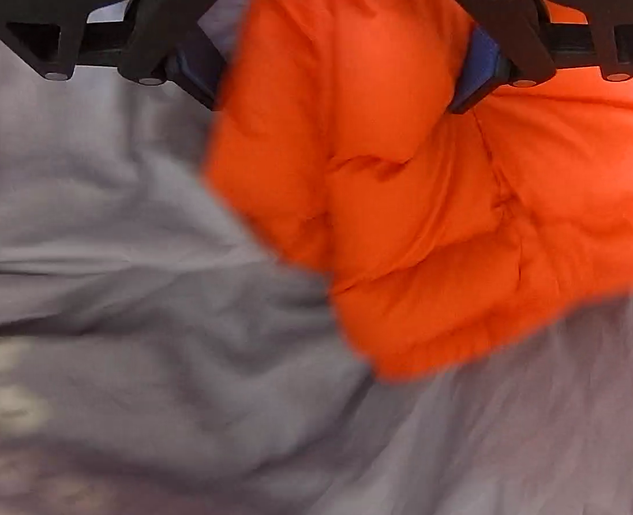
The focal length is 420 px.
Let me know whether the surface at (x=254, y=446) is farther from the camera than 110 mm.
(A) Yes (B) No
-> (A)
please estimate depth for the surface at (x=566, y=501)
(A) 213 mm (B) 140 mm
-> (B)
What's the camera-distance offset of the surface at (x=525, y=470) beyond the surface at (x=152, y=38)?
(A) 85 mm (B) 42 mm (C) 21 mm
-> (A)
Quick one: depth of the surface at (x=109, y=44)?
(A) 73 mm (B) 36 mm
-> (A)
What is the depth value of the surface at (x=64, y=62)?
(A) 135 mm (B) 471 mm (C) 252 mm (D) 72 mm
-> (D)
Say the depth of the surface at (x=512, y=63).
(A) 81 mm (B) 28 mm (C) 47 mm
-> (A)
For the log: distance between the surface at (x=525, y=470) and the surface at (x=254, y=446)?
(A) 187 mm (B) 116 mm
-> (B)
